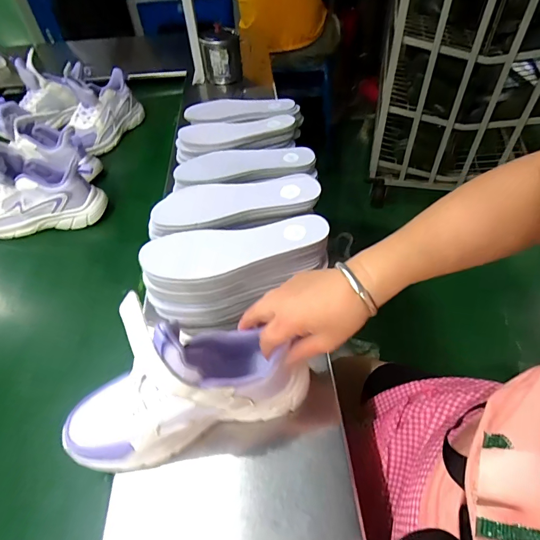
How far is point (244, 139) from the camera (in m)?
0.676
